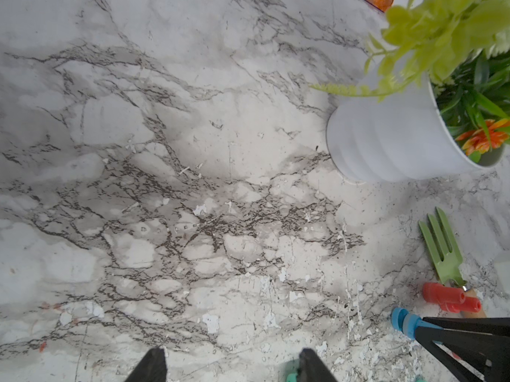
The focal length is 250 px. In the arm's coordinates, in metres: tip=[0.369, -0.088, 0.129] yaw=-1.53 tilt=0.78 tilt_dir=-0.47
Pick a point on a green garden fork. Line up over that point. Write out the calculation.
Green garden fork: pixel (443, 248)
Where the gripper would land: (164, 311)
Offset right in the image ≈ 0.391 m
Offset up in the image ≈ 0.057 m
Image right, in the arm's axes = (cos(yaw), sin(yaw)) = (cos(-1.53), sin(-1.53)) = (0.041, -0.999)
Image up, in the arm's axes = (-sin(yaw), cos(yaw)) = (0.999, 0.041)
Move = offset right × image right + offset up × image up = 0.391 × (0.041, -0.999) + 0.057 × (0.999, 0.041) = (0.073, -0.388) m
Goal = tip + move = (0.369, -0.088) + (0.073, -0.388) = (0.442, -0.476) m
Length of the move = √(0.073² + (-0.388)²) = 0.395 m
Lined up before the move (within 0.02 m)? 0.395 ≥ 0.02, so no
